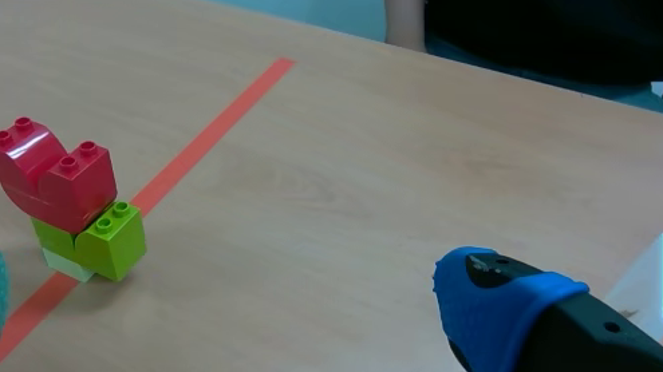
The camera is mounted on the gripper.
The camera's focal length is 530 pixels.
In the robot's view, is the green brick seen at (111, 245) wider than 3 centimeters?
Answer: yep
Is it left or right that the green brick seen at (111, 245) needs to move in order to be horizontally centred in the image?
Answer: right
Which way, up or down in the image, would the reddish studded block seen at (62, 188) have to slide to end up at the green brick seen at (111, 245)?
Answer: down
